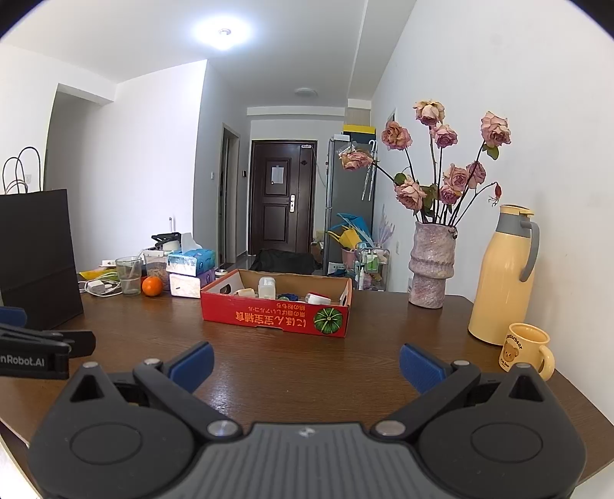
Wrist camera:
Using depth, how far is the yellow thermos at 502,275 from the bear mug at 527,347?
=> Roughly 17.9 cm.
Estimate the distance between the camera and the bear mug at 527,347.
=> About 38.8 cm from the camera.
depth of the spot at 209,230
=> Maybe 339.0 cm.
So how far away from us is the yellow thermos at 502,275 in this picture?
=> Close to 51.0 cm.
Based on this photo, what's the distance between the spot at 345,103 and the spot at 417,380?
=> Estimated: 471.3 cm.
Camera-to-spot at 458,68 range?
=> That's 89.6 cm.
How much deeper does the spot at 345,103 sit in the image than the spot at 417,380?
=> Just about 376.2 cm.
